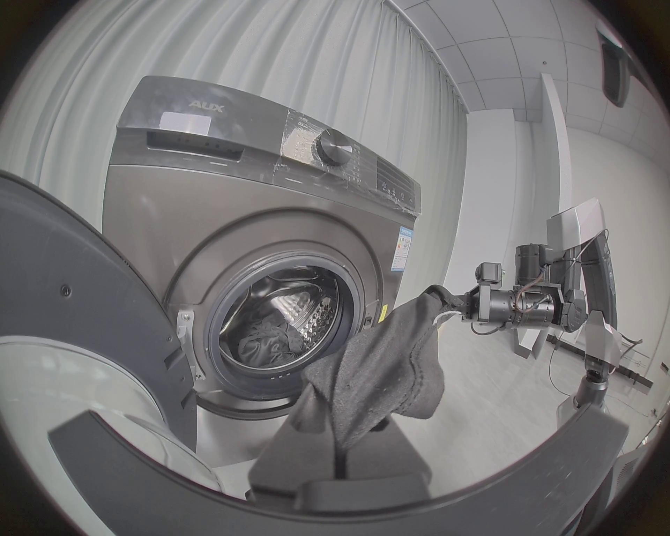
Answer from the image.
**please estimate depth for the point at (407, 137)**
Approx. 112.8 centimeters

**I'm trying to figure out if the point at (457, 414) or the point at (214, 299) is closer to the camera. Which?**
The point at (214, 299)

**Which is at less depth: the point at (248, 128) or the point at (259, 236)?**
The point at (248, 128)

